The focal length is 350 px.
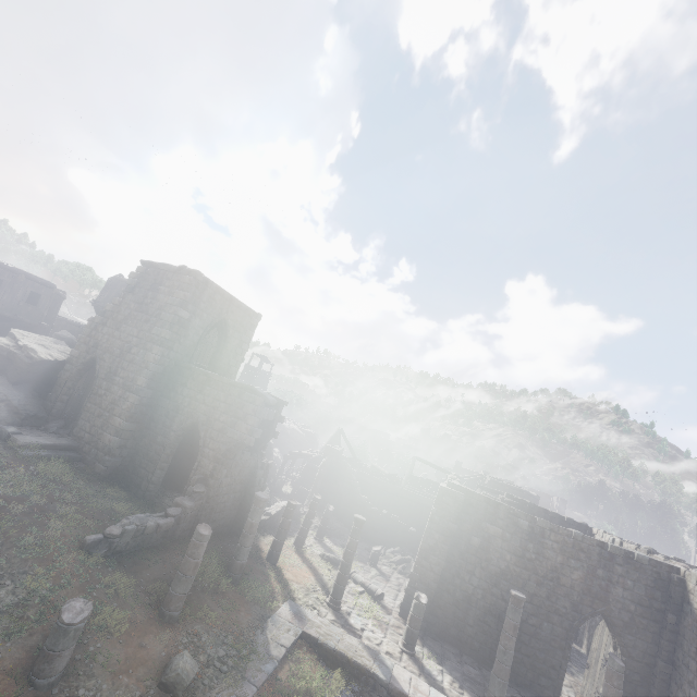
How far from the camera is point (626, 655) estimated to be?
575 inches

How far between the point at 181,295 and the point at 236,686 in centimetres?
1513

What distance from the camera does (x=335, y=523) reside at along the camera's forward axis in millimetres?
26219

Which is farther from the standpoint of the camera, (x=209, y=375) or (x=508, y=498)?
(x=508, y=498)

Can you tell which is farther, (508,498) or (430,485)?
(430,485)

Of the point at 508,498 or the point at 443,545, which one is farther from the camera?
the point at 508,498

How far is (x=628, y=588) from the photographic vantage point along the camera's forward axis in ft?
49.9

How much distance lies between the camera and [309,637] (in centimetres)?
1266

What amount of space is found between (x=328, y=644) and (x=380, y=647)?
9.42 feet

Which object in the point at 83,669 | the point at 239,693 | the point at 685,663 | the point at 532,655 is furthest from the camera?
the point at 532,655

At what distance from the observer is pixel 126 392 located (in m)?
16.6

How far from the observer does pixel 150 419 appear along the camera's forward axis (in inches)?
672

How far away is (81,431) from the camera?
16.8 m

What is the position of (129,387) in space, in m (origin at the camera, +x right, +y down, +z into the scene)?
(-10.48, 1.85, 16.64)

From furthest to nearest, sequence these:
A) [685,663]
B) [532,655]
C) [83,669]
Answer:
[532,655]
[685,663]
[83,669]

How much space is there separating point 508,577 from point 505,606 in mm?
1187

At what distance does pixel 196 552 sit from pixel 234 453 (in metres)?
4.82

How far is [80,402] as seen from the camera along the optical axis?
18453 millimetres

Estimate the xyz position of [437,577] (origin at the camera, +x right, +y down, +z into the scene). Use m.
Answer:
(4.32, 11.15, 16.95)

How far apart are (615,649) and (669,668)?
169cm

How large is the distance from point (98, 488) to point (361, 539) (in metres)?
18.8

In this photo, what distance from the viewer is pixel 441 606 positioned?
16891 mm

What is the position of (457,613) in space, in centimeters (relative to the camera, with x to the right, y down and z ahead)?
(522, 1264, 1661)
